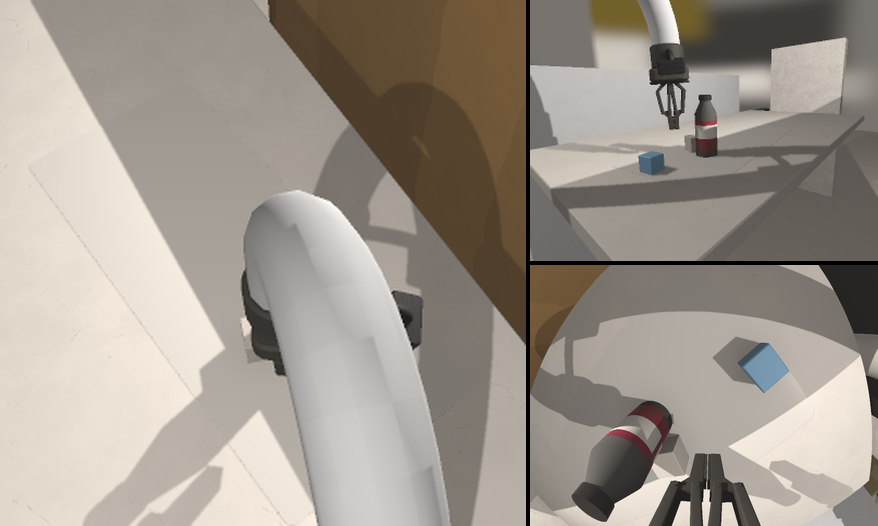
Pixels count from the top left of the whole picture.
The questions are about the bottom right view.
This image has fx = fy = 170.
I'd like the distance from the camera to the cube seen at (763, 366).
approx. 14.8 cm
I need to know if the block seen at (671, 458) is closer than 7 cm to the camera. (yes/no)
no
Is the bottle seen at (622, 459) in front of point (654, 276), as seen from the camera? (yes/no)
yes
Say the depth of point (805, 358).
approx. 17.4 cm
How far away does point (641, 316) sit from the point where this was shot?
approx. 17.3 cm
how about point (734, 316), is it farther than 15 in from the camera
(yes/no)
no
